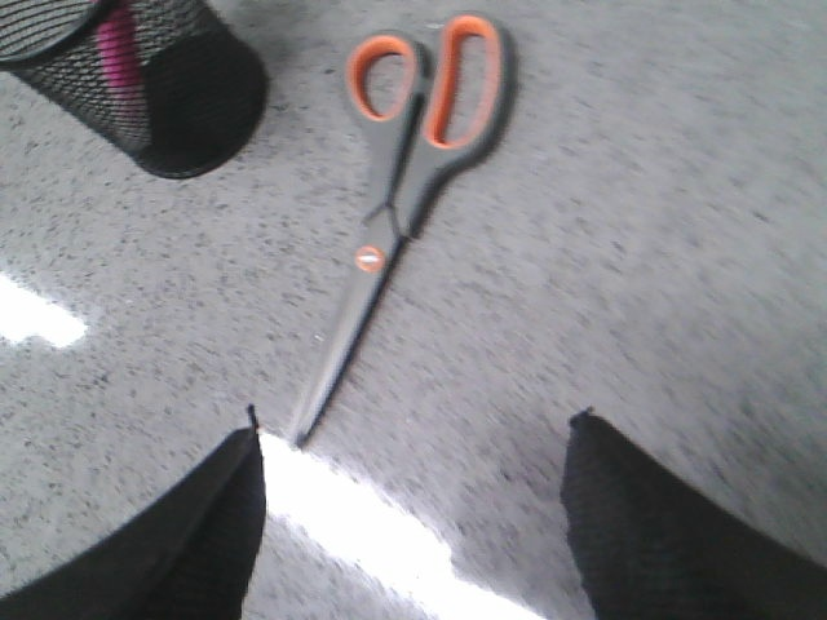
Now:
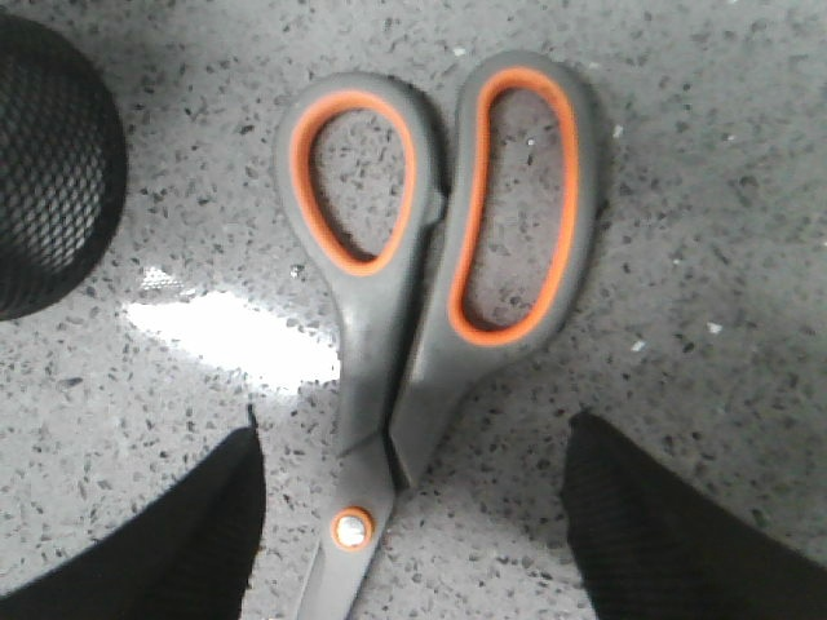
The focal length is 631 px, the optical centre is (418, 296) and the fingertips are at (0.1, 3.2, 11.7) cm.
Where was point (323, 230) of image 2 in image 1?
[364, 105]
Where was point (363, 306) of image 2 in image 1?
[381, 135]
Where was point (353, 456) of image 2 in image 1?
[372, 218]
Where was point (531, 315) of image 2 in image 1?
[474, 133]
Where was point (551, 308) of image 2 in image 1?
[485, 127]
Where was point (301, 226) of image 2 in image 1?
[352, 103]
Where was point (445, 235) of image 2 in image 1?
[429, 100]
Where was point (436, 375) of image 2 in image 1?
[418, 167]
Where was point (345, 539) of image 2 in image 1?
[365, 265]
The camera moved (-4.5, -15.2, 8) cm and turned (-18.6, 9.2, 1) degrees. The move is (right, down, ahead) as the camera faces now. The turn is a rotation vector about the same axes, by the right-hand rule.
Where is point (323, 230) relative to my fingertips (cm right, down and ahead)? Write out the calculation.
In image 1: (364, 105)
Lens distortion: small
Corrected for the turn = (364, 105) rotated by (18.6, -9.2, -1) degrees = (233, -162)
Disparity in y = -162 − 230 = -392 px
Pixels from centre = -162 − 296 = -458 px
Depth = (focal length × move down − pixels from centre × move ahead) ÷ disparity = (631 × (-15.2) − (-458) × 8) ÷ (-392) = (-9591.2 − (-3664)) ÷ (-392) = -5927.2 ÷ (-392) = 15.1 cm
Right of the camera = (x − centre x) × depth ÷ focal length = (323 − 418) × 15.1 ÷ 631 = -2.3 cm
Down from the camera = (y − centre y) × depth ÷ focal length = (230 − 296) × 15.1 ÷ 631 = -1.6 cm
From the fingertips = (right, down, depth) − fingertips = (-2.3, -1.6, 15.1) − (0.1, 3.2, 11.7) = (-2.4, -4.8, 3.4) cm
Between the fingers? no
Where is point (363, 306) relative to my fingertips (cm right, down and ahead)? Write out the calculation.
In image 1: (381, 135)
Lens distortion: small
Corrected for the turn = (381, 135) rotated by (18.6, -9.2, -1) degrees = (257, -119)
Disparity in y = -119 − 306 = -425 px
Pixels from centre = -119 − 296 = -415 px
Depth = (focal length × move down − pixels from centre × move ahead) ÷ disparity = (631 × (-15.2) − (-415) × 8) ÷ (-425) = (-9591.2 − (-3320)) ÷ (-425) = -6271.2 ÷ (-425) = 14.8 cm
Right of the camera = (x − centre x) × depth ÷ focal length = (363 − 418) × 14.8 ÷ 631 = -1.3 cm
Down from the camera = (y − centre y) × depth ÷ focal length = (306 − 296) × 14.8 ÷ 631 = 0.2 cm
From the fingertips = (right, down, depth) − fingertips = (-1.3, 0.2, 14.8) − (0.1, 3.2, 11.7) = (-1.4, -3.0, 3.1) cm
Between the fingers? no
